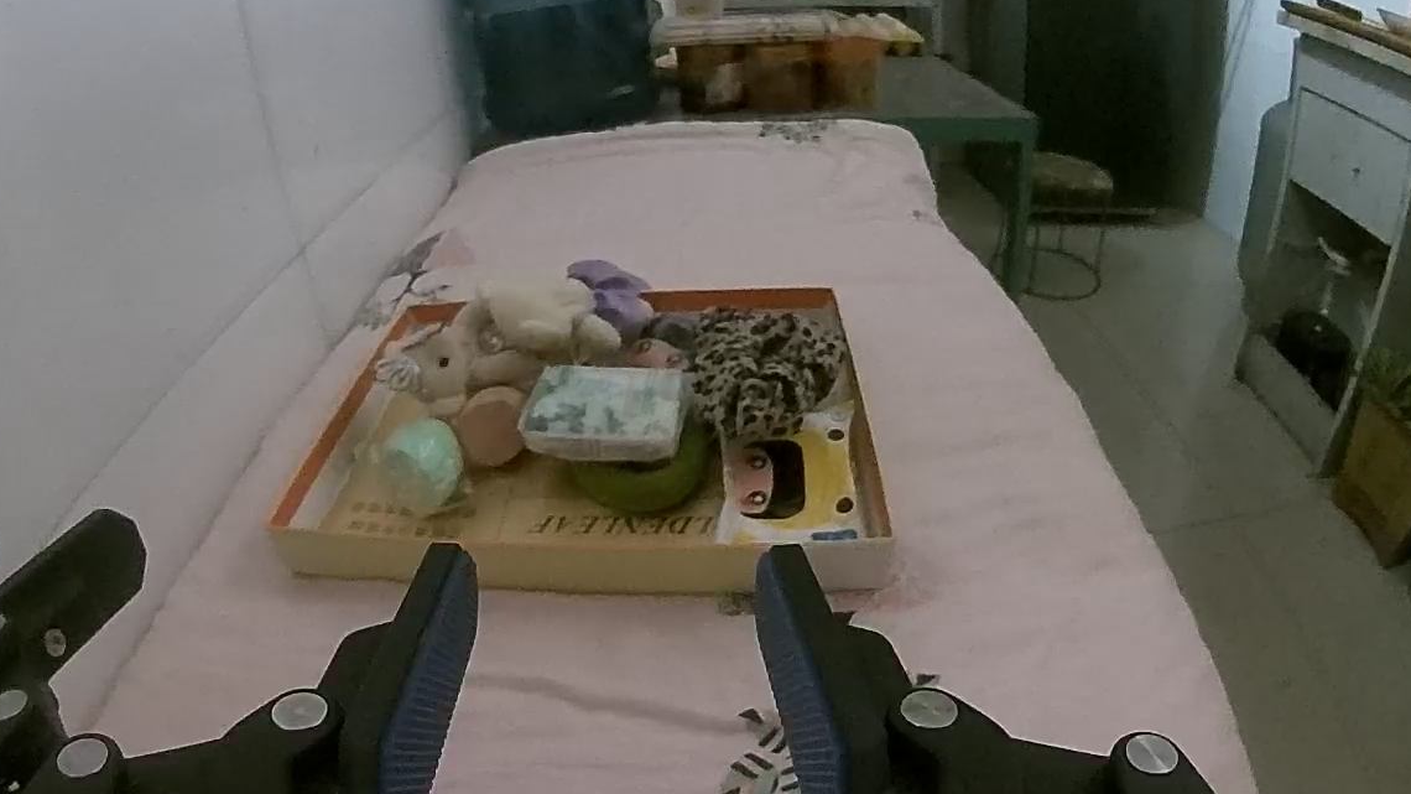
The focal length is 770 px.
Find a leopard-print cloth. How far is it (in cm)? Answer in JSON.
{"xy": [766, 359], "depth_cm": 40.1}
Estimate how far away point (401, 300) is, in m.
0.627
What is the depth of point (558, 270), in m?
0.639
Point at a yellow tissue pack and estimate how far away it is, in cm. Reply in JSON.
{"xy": [791, 477], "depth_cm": 36.8}
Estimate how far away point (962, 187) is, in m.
2.104
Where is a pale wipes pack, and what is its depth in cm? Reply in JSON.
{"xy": [608, 409], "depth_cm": 38.1}
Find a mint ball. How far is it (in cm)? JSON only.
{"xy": [426, 465], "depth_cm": 37.4}
